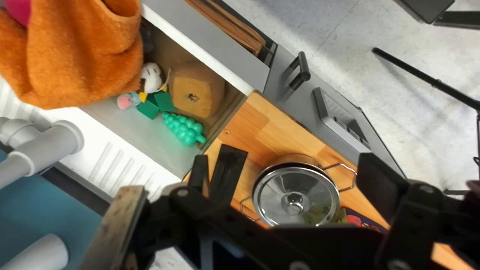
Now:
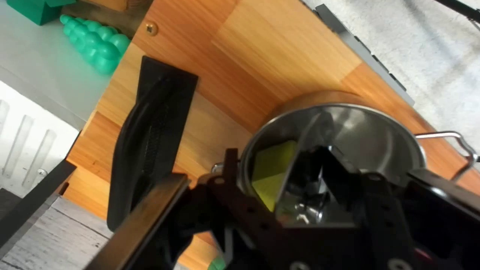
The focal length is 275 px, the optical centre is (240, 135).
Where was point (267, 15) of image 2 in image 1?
[280, 127]
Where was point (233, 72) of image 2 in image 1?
[265, 150]
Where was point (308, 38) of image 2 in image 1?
[299, 135]
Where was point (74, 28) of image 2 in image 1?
[172, 121]
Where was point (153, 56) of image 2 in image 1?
[226, 143]
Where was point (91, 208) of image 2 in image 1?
hidden
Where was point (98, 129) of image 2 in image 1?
hidden
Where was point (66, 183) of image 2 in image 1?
hidden
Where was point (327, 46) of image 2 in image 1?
[308, 139]
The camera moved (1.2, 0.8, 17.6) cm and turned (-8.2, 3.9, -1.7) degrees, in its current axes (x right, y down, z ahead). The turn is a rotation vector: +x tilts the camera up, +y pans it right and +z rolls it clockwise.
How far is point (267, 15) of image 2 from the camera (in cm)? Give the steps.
Same point in image 1: (280, 127)
Lens distortion: small
Corrected for the turn = (280, 127) rotated by (8.2, -3.9, 1.7) degrees = (262, 88)
Parallax in y = 88 - 15 = 73 px
Pixels from centre = 88 - 135 = -47 px
Depth = (focal length * move down - pixels from centre * move ahead) / parallax = (275 * 0.8 - (-47) * 17.6) / 73 = (220 - (-827.2)) / 73 = 1047.2 / 73 = 14.3 cm
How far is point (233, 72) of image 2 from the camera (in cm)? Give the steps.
Same point in image 1: (265, 150)
Lens distortion: small
Corrected for the turn = (265, 150) rotated by (8.2, -3.9, 1.7) degrees = (246, 111)
Parallax in y = 111 - 72 = 39 px
Pixels from centre = 111 - 135 = -24 px
Depth = (focal length * move down - pixels from centre * move ahead) / parallax = (275 * 0.8 - (-24) * 17.6) / 39 = (220 - (-422.4)) / 39 = 642.4 / 39 = 16.5 cm
